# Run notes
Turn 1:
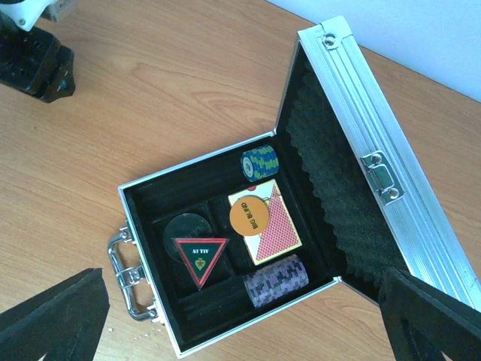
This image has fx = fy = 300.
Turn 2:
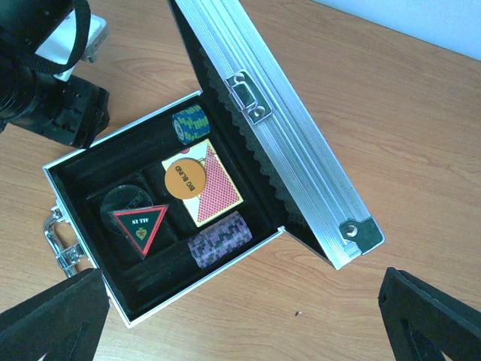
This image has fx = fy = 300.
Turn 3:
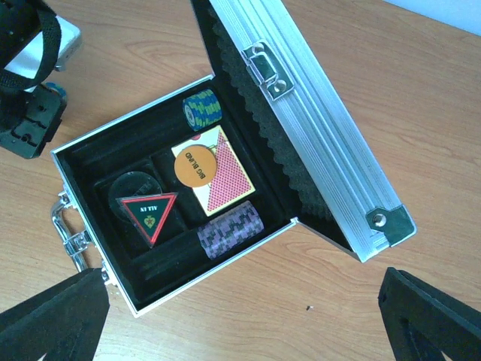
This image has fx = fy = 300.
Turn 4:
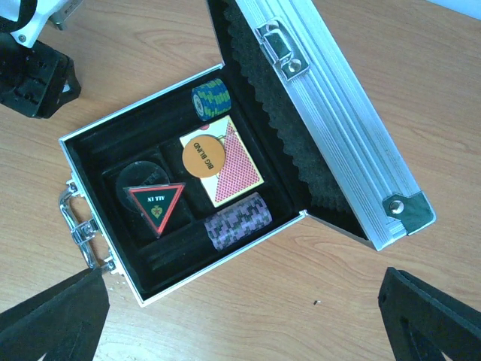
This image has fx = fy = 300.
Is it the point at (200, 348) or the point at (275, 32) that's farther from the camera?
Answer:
The point at (200, 348) is the farther one.
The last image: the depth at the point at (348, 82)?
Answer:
13.4 cm, roughly.
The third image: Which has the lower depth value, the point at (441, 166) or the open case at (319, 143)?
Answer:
The open case at (319, 143) sits closer.
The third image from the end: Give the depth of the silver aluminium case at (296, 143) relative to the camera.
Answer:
Approximately 15.5 cm.
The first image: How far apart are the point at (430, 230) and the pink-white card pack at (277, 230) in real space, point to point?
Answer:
approx 21.7 cm
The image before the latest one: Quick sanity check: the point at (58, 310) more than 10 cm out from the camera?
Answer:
No.
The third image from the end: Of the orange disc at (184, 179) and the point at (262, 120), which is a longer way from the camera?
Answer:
The orange disc at (184, 179) is the more distant one.
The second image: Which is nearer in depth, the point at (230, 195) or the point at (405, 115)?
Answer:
That would be the point at (230, 195).
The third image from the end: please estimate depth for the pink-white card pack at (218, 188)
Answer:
That's 36.1 cm.
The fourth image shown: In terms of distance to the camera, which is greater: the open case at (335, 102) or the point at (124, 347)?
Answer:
That's the point at (124, 347).
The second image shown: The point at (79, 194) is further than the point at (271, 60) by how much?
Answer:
18.3 cm farther.
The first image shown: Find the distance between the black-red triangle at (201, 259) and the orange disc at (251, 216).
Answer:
8.0 cm or so.
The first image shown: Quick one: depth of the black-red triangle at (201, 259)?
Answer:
35.5 cm.
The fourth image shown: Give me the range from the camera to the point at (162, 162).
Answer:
Its depth is about 34.7 cm.
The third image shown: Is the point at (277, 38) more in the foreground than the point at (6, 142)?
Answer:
Yes.
